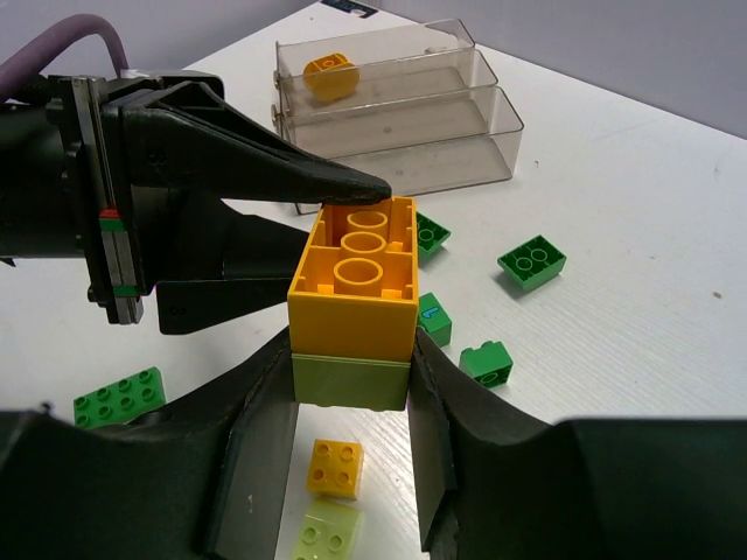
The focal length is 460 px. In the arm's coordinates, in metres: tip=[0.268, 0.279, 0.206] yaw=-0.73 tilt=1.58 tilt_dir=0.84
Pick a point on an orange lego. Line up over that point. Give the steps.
Orange lego: at (354, 288)
Spot straight below the gripper: (354, 337)
Offset right in the image ~ 0.004 m
Offset up in the image ~ -0.007 m (measured parallel to the ground, though from here the point appears above the landing spot)
Image right, in the arm's axes = (cos(yaw), sin(yaw)) = (cos(-0.73), sin(-0.73)) = (0.745, -0.667)
Image up, in the arm's axes = (-sin(yaw), cos(yaw)) = (0.667, 0.745)
Move = offset right * image right + offset up * image up = 0.004 * (0.745, -0.667) + (-0.007) * (0.667, 0.745) = (-0.002, -0.008) m
Target = tip + move = (0.268, 0.279) + (-0.002, -0.008) = (0.266, 0.271) m
Distance to move = sqrt((-0.002)**2 + (-0.008)**2) = 0.008 m
Lined up already (within 0.02 m)? 0.008 < 0.02, so yes
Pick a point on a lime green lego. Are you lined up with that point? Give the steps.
Lime green lego: at (325, 382)
Spot straight below the gripper: (354, 337)
Offset right in the image ~ -0.007 m
Offset up in the image ~ -0.019 m
Image right, in the arm's axes = (cos(yaw), sin(yaw)) = (cos(-0.73), sin(-0.73)) = (0.745, -0.667)
Image up, in the arm's axes = (-sin(yaw), cos(yaw)) = (0.667, 0.745)
Move = offset right * image right + offset up * image up = -0.007 * (0.745, -0.667) + (-0.019) * (0.667, 0.745) = (-0.018, -0.009) m
Target = tip + move = (0.268, 0.279) + (-0.018, -0.009) = (0.250, 0.270) m
Distance to move = sqrt((-0.018)**2 + (-0.009)**2) = 0.02012 m
Lined up (within 0.02 m)? 0.02012 >= 0.02, so no
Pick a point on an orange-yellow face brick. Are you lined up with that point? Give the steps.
Orange-yellow face brick: at (335, 466)
Spot straight below the gripper: (354, 337)
Offset right in the image ~ -0.032 m
Offset up in the image ~ 0.015 m (measured parallel to the ground, though from here the point appears below the landing spot)
Image right, in the arm's axes = (cos(yaw), sin(yaw)) = (cos(-0.73), sin(-0.73)) = (0.745, -0.667)
Image up, in the arm's axes = (-sin(yaw), cos(yaw)) = (0.667, 0.745)
Move = offset right * image right + offset up * image up = -0.032 * (0.745, -0.667) + 0.015 * (0.667, 0.745) = (-0.014, 0.033) m
Target = tip + move = (0.268, 0.279) + (-0.014, 0.033) = (0.254, 0.312) m
Distance to move = sqrt((-0.014)**2 + 0.033**2) = 0.036 m
Lined up (within 0.02 m)? 0.036 >= 0.02, so no
